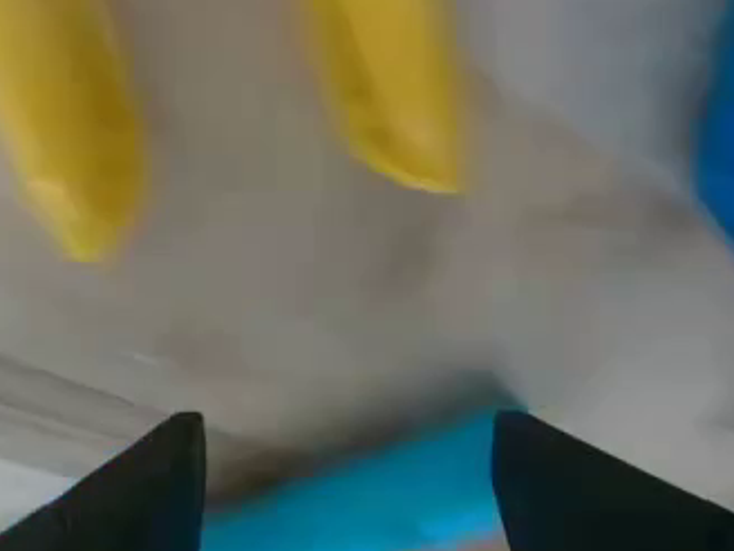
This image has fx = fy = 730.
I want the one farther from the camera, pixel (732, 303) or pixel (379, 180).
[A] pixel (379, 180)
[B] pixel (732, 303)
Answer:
B
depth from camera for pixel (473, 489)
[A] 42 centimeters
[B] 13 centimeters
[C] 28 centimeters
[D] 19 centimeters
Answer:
B
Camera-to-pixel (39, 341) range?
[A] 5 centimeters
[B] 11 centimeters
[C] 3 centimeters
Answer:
B
